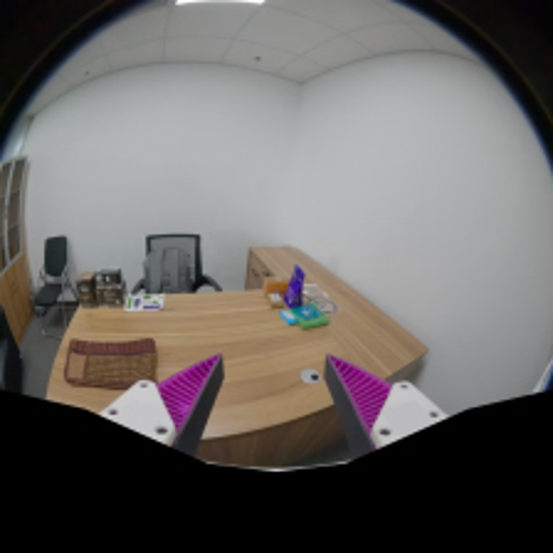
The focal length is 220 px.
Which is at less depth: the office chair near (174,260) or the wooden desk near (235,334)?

the wooden desk

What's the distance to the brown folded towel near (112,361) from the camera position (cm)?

49cm

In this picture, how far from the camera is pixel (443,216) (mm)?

798mm

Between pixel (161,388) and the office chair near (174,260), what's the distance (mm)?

1355mm

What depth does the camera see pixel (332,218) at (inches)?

62in

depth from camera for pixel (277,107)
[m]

1.71m

